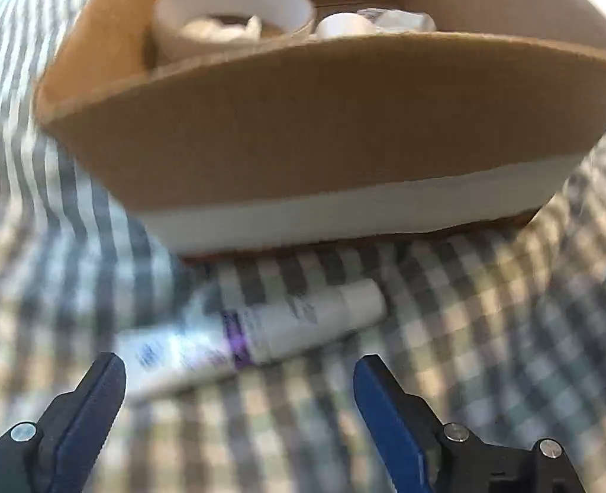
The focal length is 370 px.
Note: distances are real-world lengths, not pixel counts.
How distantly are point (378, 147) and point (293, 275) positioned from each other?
0.269 ft

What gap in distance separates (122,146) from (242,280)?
92mm

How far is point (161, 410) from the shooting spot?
122 millimetres

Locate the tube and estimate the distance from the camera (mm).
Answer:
(253, 332), 144 mm

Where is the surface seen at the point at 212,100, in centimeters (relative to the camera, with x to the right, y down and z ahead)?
(-1.9, -3.3, 7.5)

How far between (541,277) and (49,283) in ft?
0.786

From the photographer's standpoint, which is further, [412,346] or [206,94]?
[412,346]

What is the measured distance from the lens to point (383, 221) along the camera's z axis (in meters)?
0.143

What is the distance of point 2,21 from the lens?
265 mm

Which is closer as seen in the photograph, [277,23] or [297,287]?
[297,287]

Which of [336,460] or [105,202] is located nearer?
[336,460]

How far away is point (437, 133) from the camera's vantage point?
0.093m

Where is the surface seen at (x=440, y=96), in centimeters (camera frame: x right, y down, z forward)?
(3.5, -3.6, 8.0)

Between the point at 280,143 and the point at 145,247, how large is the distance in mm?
112

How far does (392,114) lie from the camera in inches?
3.34

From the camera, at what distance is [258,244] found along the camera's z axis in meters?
0.150

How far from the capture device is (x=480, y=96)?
7.9 centimetres

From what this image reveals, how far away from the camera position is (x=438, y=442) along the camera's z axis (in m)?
0.072
